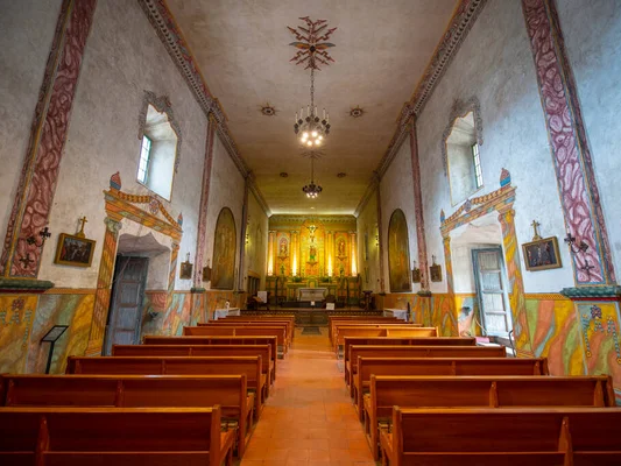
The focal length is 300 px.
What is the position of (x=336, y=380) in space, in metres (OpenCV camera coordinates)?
(0.47, 2.65, 5.35)

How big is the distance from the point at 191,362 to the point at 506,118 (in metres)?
6.75

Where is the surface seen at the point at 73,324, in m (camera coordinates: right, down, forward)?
(-3.73, 1.44, 4.78)

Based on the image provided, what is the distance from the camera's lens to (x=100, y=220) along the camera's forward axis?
212 inches

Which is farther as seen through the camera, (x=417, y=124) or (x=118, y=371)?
(x=417, y=124)

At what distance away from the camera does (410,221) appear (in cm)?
1072

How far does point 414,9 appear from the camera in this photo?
706 cm

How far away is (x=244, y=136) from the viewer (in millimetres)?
12495

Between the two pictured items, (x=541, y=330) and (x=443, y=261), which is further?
(x=443, y=261)

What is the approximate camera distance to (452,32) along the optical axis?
24.1 ft

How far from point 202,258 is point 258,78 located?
5914 millimetres

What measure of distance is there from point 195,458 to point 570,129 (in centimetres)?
576

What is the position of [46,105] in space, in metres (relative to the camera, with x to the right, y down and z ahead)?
(-3.65, -1.77, 4.20)

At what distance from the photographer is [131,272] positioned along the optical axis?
7.88 m

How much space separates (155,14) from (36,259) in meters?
6.02

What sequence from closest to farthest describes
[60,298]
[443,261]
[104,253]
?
1. [60,298]
2. [104,253]
3. [443,261]

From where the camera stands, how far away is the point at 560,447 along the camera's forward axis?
1.82 m

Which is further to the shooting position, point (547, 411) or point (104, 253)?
point (104, 253)

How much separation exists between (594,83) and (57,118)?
752cm

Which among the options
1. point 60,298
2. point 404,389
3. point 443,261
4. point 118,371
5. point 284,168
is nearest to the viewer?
point 404,389

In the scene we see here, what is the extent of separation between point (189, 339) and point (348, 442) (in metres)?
3.44

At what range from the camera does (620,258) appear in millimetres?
3613

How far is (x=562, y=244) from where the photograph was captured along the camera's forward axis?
174 inches
